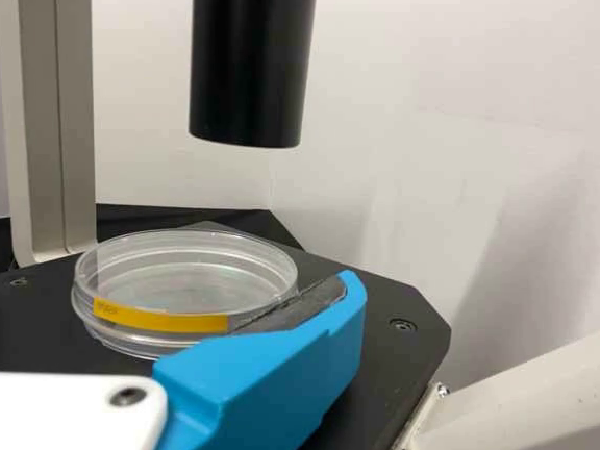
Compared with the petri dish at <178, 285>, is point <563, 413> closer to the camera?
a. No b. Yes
b
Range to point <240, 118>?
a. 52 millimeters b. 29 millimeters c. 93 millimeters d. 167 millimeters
d
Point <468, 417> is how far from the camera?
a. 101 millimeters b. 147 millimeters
b
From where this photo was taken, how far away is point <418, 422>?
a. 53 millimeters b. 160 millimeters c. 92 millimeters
b
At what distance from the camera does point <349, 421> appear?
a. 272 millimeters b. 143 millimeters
b
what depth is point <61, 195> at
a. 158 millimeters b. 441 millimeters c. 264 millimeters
c
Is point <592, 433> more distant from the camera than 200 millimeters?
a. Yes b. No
b
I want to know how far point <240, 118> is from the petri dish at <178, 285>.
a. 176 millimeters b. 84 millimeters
b
